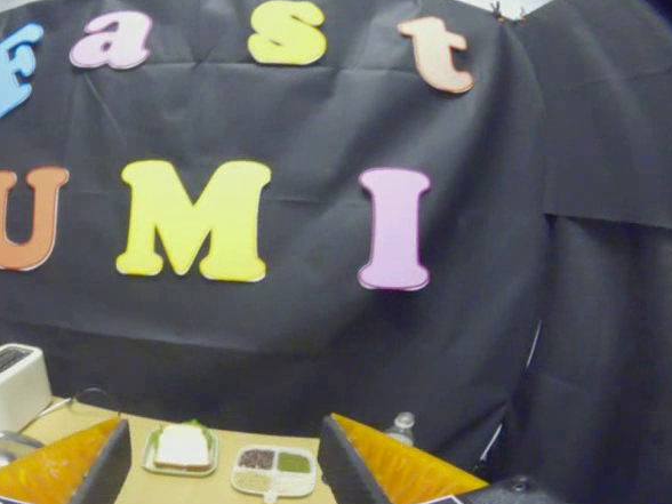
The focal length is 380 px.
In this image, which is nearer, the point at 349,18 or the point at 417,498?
the point at 417,498

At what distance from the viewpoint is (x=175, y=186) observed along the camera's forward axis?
2.568 ft

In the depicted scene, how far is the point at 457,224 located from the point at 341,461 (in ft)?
2.732

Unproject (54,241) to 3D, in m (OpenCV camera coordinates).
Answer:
(-0.662, -0.044, 0.690)

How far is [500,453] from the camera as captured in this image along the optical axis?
2.915 feet

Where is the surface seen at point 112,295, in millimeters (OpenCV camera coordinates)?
(-527, 114, 751)

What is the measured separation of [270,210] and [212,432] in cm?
58.2

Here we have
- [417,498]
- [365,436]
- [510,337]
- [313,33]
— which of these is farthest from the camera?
[510,337]

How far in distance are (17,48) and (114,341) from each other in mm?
1007

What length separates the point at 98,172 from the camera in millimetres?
736

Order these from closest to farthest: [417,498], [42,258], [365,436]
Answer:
1. [417,498]
2. [365,436]
3. [42,258]

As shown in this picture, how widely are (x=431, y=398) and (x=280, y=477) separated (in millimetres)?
486

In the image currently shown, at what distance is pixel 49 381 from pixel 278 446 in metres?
0.620

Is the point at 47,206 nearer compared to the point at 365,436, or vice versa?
the point at 365,436

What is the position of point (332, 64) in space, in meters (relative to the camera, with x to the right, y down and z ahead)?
(0.028, -0.529, 0.819)

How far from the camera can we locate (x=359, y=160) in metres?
0.843

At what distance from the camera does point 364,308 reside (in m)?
0.855

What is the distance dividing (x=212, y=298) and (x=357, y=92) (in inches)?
26.27

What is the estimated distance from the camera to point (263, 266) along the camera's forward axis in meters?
0.819

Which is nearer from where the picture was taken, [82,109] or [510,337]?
[82,109]

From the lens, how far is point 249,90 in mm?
791

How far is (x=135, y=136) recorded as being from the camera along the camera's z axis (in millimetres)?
751

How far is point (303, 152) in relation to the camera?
32.36 inches
